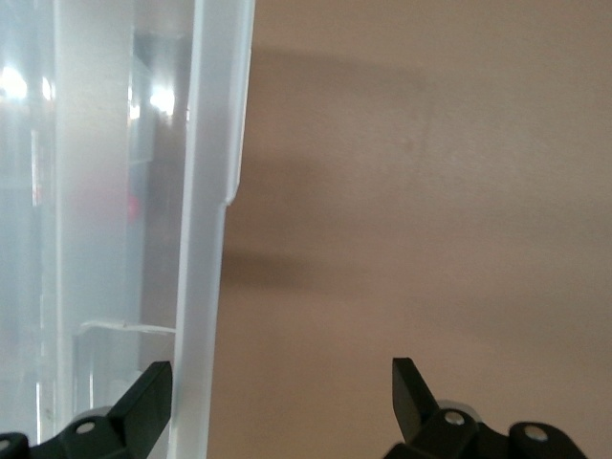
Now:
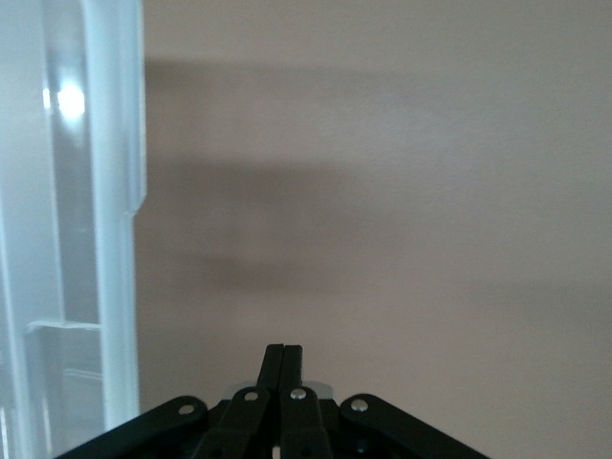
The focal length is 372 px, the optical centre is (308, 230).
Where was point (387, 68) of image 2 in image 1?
out of view
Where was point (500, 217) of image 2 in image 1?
out of view
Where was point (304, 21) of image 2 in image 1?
[536, 50]
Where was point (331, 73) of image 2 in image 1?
[554, 106]
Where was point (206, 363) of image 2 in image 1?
[370, 395]
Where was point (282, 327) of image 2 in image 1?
[457, 360]
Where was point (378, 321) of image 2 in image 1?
[555, 358]
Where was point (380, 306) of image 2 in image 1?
[560, 343]
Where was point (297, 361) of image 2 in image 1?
on the gripper
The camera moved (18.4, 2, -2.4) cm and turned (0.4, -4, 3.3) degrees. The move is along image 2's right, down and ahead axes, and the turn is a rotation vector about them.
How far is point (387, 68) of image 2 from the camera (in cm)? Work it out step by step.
In image 1: out of view, so can't triangulate
Depth by eye ≈ 28.9 cm
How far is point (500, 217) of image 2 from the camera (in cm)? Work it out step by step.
In image 1: out of view, so can't triangulate
Depth by eye ≈ 30.6 cm
